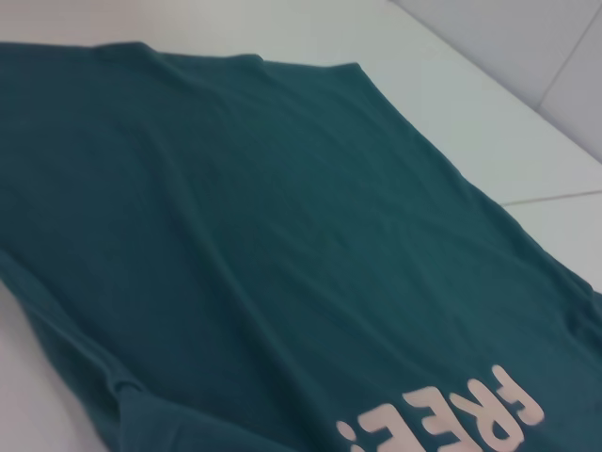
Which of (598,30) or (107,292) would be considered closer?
(107,292)

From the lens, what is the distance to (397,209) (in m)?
0.55

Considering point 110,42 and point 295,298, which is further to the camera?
point 110,42

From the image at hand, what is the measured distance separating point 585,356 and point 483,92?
0.54 meters

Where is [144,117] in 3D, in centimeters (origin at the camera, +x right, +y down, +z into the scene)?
(-13.7, -10.3, 52.5)

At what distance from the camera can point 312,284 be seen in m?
0.43

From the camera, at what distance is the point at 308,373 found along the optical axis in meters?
0.36

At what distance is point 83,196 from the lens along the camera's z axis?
1.376ft

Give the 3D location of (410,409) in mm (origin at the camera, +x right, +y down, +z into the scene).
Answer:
(74, 116, 372)

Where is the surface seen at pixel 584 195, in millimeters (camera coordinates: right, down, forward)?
(369, -44, 738)

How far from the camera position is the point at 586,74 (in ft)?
2.83

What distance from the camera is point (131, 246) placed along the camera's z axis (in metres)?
0.40

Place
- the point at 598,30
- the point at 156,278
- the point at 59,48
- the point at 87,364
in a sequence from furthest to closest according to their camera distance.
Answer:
the point at 598,30 > the point at 59,48 > the point at 156,278 > the point at 87,364

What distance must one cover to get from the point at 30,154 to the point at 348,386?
0.945 feet

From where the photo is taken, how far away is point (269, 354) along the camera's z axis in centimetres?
36.3

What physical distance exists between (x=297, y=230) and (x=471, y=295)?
0.16 metres

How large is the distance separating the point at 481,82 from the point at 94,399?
827 mm

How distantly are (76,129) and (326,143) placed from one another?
0.25 metres

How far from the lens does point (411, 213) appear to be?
55.6 centimetres

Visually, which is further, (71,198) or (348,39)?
(348,39)

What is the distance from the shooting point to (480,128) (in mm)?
790

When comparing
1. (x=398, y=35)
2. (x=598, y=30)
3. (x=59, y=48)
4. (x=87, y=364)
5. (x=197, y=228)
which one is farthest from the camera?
(x=398, y=35)

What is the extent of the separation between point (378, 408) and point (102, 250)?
0.21m
